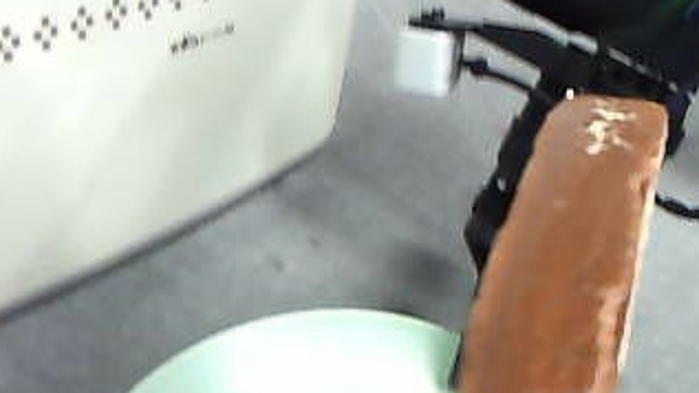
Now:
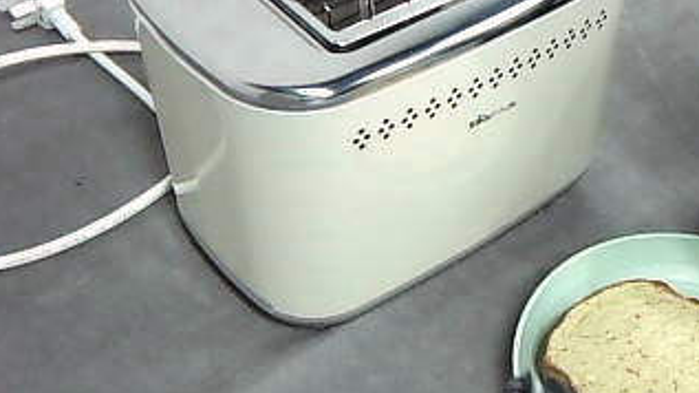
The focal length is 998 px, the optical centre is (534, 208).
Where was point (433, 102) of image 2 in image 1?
[116, 5]
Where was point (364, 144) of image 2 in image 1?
[12, 53]
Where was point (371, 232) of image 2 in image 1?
[30, 193]
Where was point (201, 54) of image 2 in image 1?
out of view
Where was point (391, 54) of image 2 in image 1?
out of view
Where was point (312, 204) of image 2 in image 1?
out of view
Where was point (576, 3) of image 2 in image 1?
out of view
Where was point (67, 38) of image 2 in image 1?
out of view
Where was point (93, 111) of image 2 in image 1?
out of view
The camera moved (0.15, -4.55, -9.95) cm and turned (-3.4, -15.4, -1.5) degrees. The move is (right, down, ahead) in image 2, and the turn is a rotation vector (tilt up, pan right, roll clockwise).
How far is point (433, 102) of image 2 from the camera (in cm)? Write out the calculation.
Match in image 1: (116, 5)
Lens distortion: small
With the camera's turn undone = (116, 5) rotated by (3.4, 15.4, 1.5) degrees = (408, -48)
Parallax in y = -48 - 102 = -150 px
Pixels from centre = -48 - 208 = -256 px
Depth = (focal length * move down - pixels from centre * move ahead) / parallax = (998 * (-4.55) - (-256) * (-9.95)) / (-150) = (-4540.9 - 2547.2) / (-150) = -7088.1 / (-150) = 47.3 cm
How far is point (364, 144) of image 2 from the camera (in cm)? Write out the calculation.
Match in image 1: (12, 53)
Lens distortion: small
With the camera's turn undone = (12, 53) rotated by (3.4, 15.4, 1.5) degrees = (319, 0)
Parallax in y = 0 - 144 = -144 px
Pixels from centre = 0 - 208 = -208 px
Depth = (focal length * move down - pixels from centre * move ahead) / parallax = (998 * (-4.55) - (-208) * (-9.95)) / (-144) = (-4540.9 - 2069.6) / (-144) = -6610.5 / (-144) = 45.9 cm
